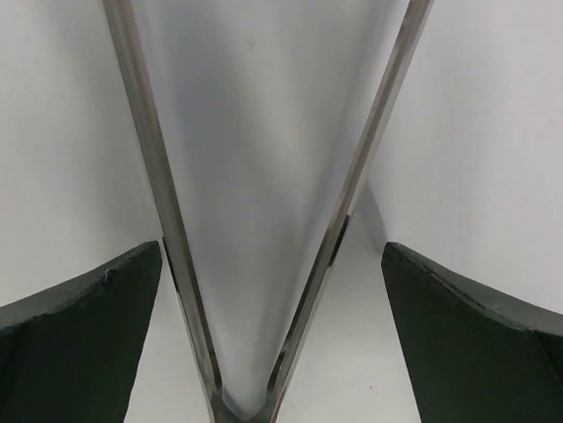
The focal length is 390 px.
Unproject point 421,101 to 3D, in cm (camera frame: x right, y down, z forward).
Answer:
(5.0, -3.9, 13.9)

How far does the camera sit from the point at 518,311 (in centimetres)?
8.3

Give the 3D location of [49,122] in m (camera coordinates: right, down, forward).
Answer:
(-0.085, -0.033, 0.138)

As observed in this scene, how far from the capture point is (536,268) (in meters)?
0.158

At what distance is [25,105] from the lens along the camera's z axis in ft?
0.447

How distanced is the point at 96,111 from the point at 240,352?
0.368 feet

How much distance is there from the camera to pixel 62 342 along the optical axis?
0.270ft

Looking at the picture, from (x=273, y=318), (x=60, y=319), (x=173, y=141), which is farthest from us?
(x=273, y=318)

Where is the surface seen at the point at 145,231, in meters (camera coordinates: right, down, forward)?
(-0.053, 0.008, 0.150)

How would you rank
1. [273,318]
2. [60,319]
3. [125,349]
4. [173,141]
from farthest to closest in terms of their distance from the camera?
[273,318]
[173,141]
[125,349]
[60,319]

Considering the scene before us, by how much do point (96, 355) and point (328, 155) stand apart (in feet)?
0.321

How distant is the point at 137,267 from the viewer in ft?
0.412

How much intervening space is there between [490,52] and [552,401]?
11.6 cm

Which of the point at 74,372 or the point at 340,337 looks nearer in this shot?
the point at 74,372

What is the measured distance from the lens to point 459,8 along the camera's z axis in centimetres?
13.1

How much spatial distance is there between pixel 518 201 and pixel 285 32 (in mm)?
109

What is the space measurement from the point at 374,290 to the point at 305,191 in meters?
0.051

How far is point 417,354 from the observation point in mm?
117

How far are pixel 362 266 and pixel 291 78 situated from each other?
0.078 metres

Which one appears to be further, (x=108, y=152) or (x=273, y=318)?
(x=273, y=318)

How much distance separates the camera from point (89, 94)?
13.6 cm

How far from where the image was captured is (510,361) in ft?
0.234

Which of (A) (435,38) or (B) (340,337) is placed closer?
(A) (435,38)
